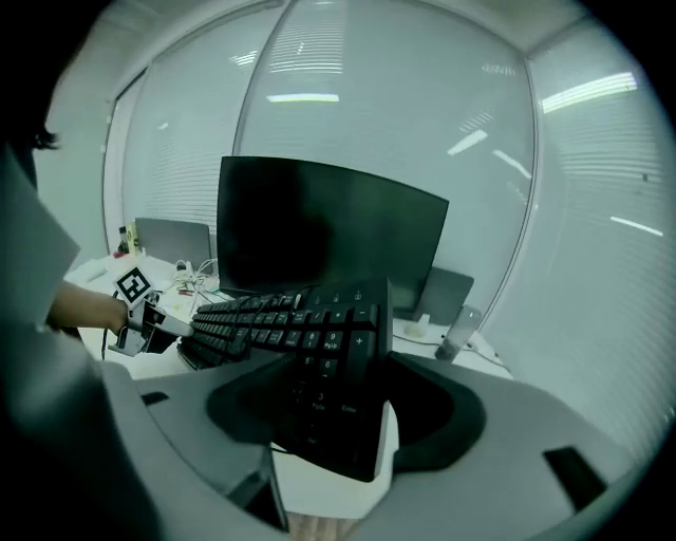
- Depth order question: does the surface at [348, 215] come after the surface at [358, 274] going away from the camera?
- no
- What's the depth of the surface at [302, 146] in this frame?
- about 46.1cm
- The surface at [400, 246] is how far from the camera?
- about 41.7cm
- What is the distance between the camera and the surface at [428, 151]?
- about 42.7cm
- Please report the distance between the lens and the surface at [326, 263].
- about 41.1cm
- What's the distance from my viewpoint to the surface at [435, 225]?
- about 40.7cm
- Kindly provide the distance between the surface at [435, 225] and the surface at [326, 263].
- about 32.6cm
